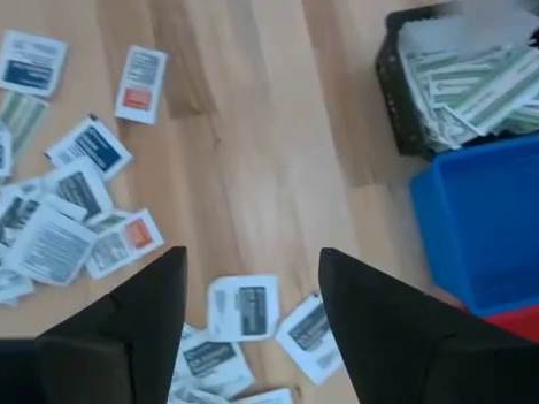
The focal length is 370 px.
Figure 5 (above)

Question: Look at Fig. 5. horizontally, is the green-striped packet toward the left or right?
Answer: right

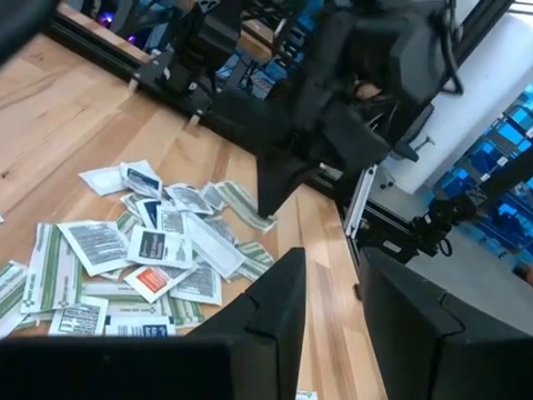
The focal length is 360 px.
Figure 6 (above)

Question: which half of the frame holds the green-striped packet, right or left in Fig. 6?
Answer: left

